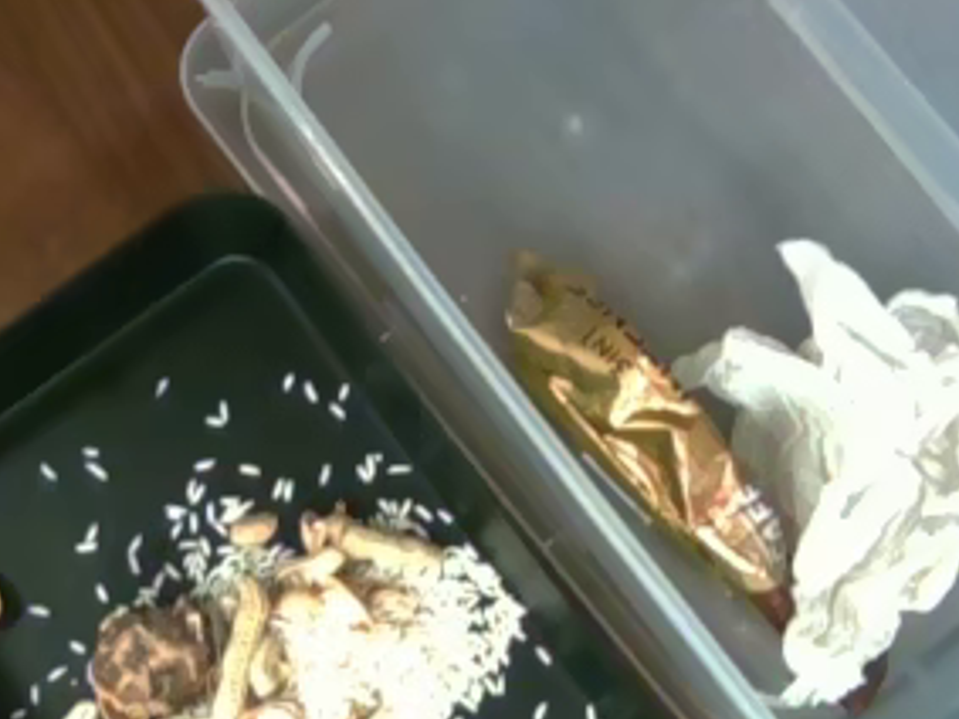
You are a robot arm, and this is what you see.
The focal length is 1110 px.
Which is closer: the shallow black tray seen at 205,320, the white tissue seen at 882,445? The white tissue
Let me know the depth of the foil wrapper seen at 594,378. 33.4 cm
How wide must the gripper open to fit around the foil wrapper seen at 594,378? 3.3 cm
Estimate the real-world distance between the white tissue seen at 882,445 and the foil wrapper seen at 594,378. 8.4 cm
